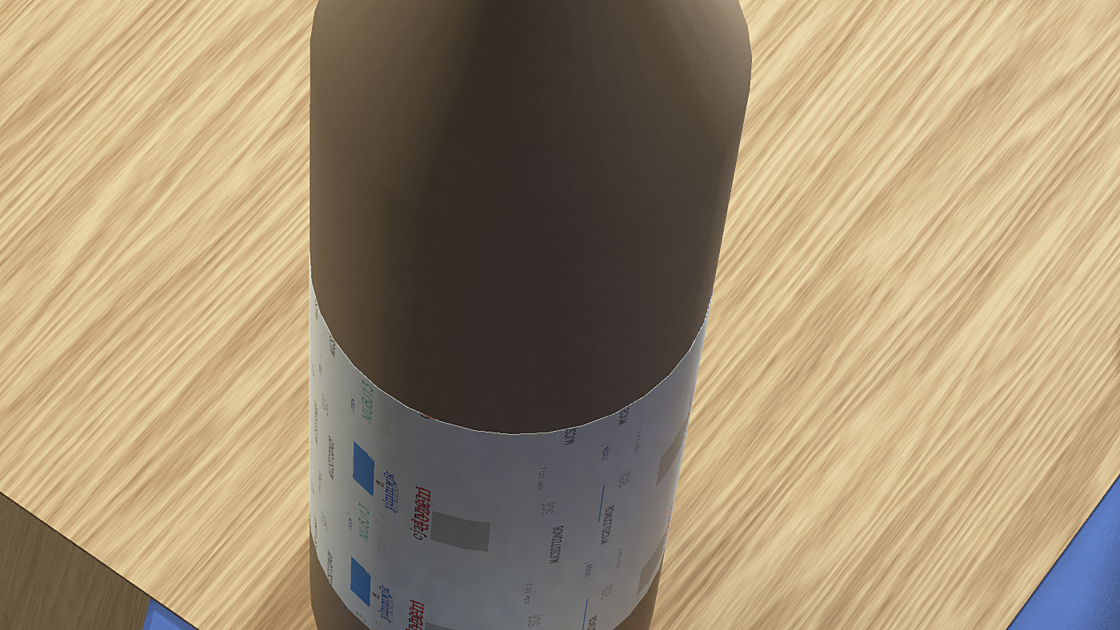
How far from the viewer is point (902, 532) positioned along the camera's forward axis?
3.015 feet

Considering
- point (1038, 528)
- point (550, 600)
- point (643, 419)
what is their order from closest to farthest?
point (643, 419), point (550, 600), point (1038, 528)

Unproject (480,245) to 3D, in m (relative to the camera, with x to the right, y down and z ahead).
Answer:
(-0.015, -0.013, 0.688)

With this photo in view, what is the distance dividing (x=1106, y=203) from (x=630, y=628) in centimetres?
20.3

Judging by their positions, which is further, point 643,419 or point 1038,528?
point 1038,528

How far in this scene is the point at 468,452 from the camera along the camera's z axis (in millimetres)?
757

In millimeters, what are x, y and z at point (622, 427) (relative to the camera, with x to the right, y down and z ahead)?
(13, 24, 761)

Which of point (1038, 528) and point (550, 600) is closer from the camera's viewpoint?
point (550, 600)

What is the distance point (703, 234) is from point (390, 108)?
0.08m

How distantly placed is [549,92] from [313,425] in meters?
0.17

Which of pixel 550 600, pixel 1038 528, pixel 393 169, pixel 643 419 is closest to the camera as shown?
pixel 393 169

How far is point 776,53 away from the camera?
99.6cm

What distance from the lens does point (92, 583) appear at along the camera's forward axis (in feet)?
5.99

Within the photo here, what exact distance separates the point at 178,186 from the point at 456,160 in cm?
29.6

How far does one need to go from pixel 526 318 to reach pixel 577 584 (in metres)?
0.13

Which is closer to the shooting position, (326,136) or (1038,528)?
(326,136)

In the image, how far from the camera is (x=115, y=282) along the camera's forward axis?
3.097 ft

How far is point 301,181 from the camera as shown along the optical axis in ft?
3.16

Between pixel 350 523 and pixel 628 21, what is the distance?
0.19m

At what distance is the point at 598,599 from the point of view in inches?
32.75

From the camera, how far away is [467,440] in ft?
2.47

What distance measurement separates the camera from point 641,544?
2.709ft

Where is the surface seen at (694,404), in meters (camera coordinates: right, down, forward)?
(0.035, 0.024, 0.935)
